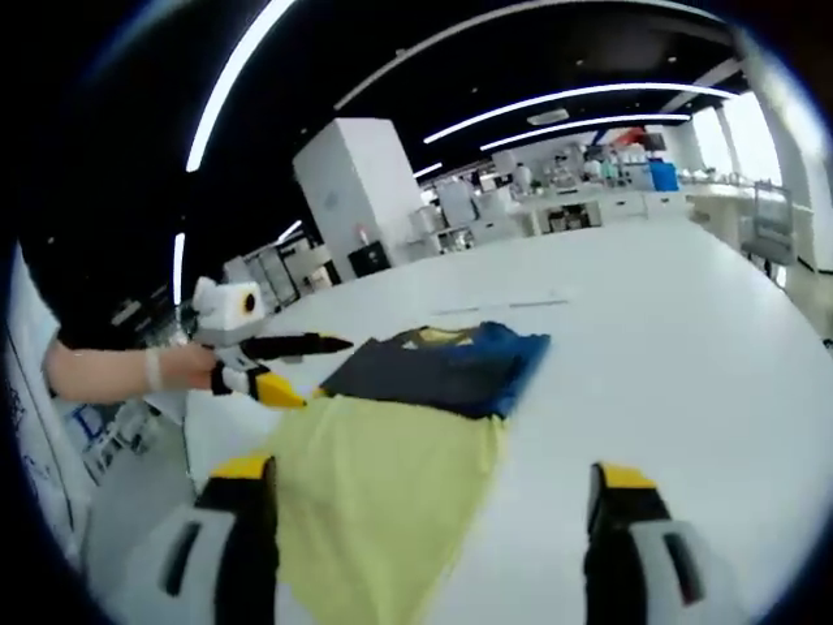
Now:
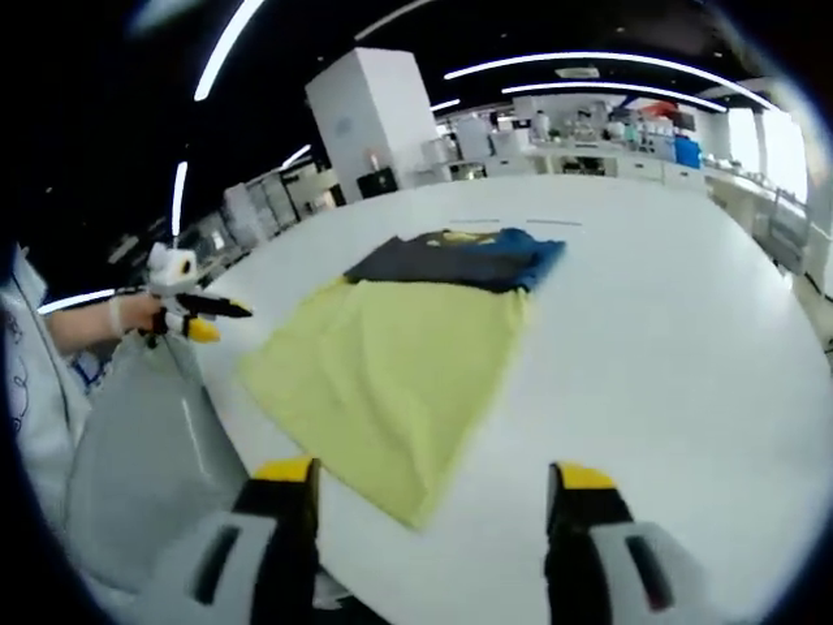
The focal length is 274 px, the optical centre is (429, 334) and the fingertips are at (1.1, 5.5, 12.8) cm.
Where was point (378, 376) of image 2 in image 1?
[347, 524]
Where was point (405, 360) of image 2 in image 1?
[372, 506]
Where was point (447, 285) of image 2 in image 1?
[420, 408]
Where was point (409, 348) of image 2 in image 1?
[376, 492]
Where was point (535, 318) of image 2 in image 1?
[513, 445]
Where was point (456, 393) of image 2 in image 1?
[419, 551]
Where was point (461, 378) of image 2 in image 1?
[426, 534]
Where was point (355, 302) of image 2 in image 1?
[331, 424]
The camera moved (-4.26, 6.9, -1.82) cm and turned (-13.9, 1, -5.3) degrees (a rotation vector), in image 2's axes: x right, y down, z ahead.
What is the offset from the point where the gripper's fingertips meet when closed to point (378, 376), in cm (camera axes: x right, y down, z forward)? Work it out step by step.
In image 1: (347, 524)
Lens distortion: too large to triangulate
Depth by eye ≈ 24.3 cm
Right of the camera ≈ -4.6 cm
Down from the camera ≈ 3.9 cm
Offset = (right, down, depth) - fingertips = (-4.6, 3.9, 24.3) - (1.1, 5.5, 12.8) = (-5.7, -1.6, 11.5) cm
Between the fingers? no
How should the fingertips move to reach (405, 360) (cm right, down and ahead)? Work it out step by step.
In image 1: (372, 506)
Lens distortion: too large to triangulate
Depth by eye ≈ 24.8 cm
Right of the camera = (x - centre x) * depth / focal length = (405 - 429) * 24.8 / 274 = -2.2 cm
Down from the camera = (y - centre y) * depth / focal length = (360 - 334) * 24.8 / 274 = 2.4 cm
Offset = (right, down, depth) - fingertips = (-2.2, 2.4, 24.8) - (1.1, 5.5, 12.8) = (-3.3, -3.1, 12.0) cm
Between the fingers? no
